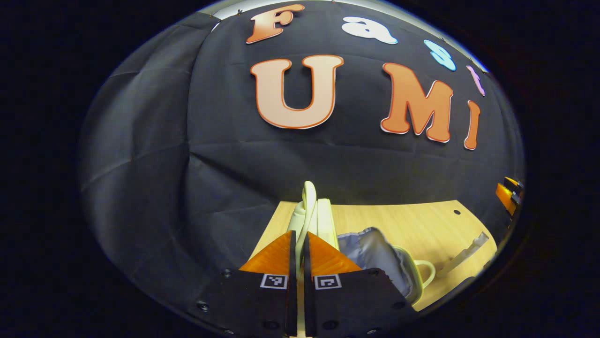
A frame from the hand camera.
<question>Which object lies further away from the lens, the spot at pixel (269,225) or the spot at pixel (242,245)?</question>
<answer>The spot at pixel (242,245)</answer>
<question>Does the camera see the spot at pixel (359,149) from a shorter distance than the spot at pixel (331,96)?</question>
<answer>No</answer>
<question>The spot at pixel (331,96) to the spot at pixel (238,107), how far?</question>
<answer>About 13.8 inches</answer>
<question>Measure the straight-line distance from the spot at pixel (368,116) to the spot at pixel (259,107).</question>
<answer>About 15.7 inches</answer>
